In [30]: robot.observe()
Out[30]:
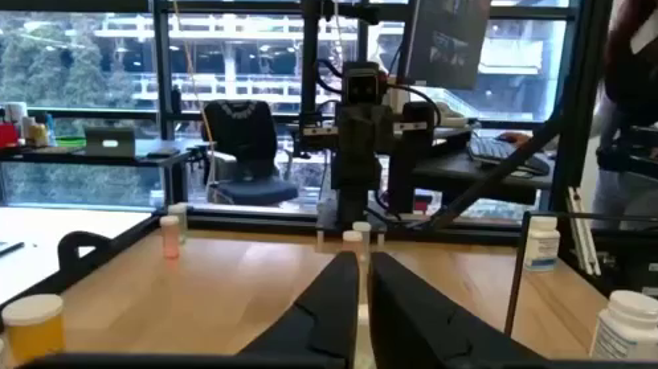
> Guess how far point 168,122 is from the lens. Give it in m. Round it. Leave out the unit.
2.8
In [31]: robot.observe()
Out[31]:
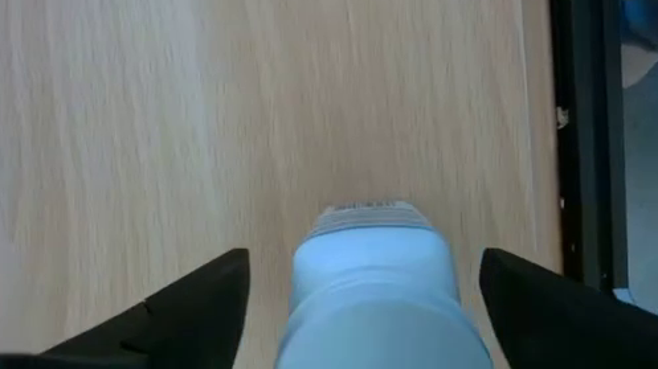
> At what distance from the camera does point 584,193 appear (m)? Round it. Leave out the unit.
0.2
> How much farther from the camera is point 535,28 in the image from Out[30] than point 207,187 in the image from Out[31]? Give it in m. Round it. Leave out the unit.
2.4
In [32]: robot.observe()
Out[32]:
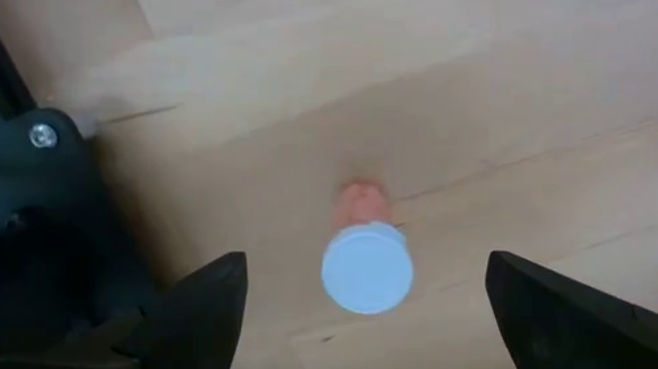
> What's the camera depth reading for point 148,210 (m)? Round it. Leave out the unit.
0.2
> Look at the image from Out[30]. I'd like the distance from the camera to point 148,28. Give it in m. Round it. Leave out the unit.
2.7
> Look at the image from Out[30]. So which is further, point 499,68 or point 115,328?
point 499,68
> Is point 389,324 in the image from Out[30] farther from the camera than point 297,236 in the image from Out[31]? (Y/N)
N
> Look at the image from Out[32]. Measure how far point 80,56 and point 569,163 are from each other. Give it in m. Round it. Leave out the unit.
0.2
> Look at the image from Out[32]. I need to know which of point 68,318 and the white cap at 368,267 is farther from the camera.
point 68,318
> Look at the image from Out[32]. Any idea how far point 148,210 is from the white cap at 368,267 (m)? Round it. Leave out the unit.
0.1
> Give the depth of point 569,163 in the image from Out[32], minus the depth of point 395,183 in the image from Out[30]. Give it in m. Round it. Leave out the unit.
-0.9
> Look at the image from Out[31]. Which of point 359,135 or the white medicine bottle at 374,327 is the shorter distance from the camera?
white medicine bottle at 374,327
